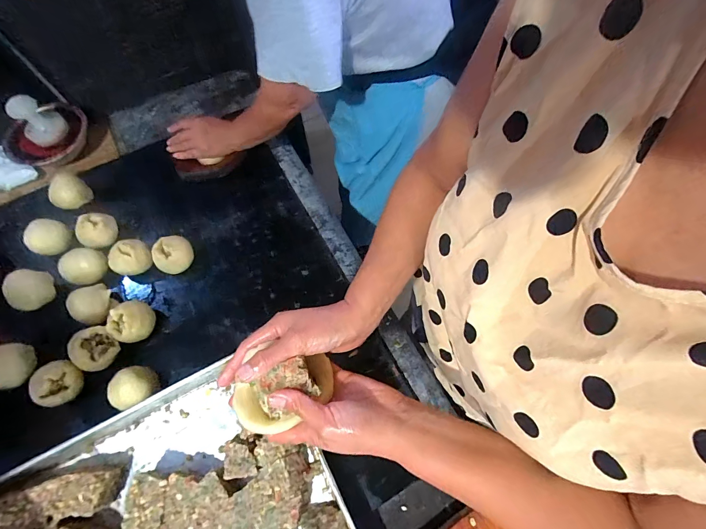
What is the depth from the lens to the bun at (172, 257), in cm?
67.5
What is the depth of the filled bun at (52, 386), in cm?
58.3
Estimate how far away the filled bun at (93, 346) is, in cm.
59.8
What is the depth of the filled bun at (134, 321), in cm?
62.2
